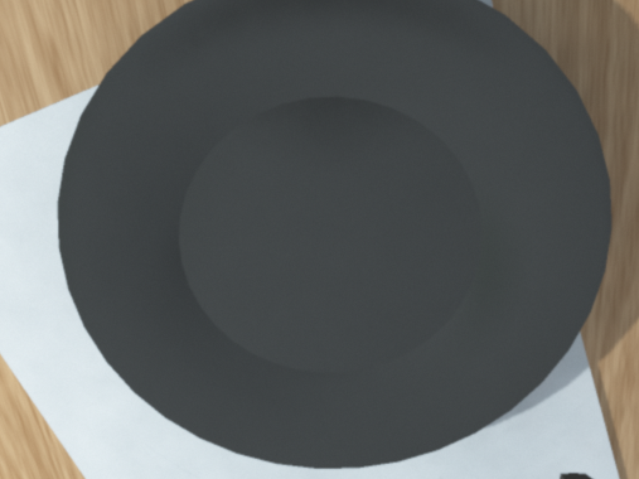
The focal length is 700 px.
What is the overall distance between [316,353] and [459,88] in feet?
0.41

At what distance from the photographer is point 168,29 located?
237mm

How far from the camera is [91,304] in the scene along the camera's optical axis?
28.1 cm

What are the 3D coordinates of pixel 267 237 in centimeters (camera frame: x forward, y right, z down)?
(28.0, -2.1, -0.1)

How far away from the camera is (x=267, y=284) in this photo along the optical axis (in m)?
0.29

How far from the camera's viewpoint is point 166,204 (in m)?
0.27

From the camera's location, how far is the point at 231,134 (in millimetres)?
262

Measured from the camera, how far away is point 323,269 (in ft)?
0.94

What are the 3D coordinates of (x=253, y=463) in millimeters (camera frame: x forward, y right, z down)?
(333, -31, 108)

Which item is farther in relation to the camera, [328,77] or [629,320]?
[629,320]

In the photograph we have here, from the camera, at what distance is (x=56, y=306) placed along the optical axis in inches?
11.73

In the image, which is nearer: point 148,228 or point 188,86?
point 188,86

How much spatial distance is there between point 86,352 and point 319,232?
0.12m

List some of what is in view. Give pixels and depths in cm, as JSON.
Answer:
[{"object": "plate", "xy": [334, 216], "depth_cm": 27.6}]

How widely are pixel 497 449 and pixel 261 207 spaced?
16.2 centimetres

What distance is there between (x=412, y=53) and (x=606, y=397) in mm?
182

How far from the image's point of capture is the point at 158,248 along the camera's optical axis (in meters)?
0.28

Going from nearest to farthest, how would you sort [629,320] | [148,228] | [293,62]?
[293,62] < [148,228] < [629,320]
